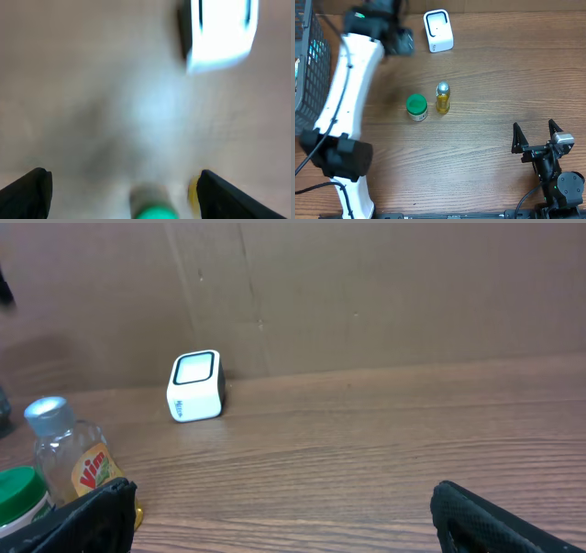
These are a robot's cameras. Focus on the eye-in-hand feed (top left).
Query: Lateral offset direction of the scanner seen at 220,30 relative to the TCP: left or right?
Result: right
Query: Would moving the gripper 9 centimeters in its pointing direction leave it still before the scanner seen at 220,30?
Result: yes
